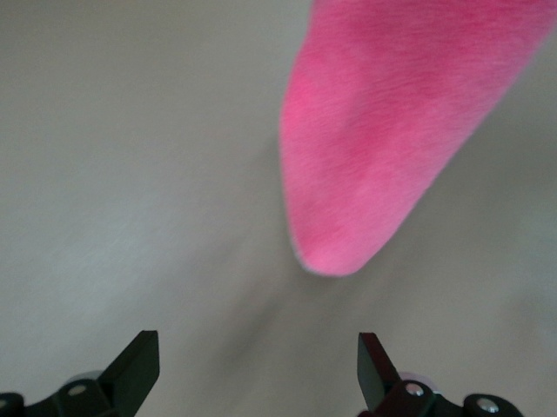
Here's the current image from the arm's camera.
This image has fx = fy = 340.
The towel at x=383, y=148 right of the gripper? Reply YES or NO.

YES.

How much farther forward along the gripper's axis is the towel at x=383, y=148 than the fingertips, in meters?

0.015 meters.

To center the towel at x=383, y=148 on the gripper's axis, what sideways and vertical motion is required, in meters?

Right 0.062 meters, up 0.094 meters.

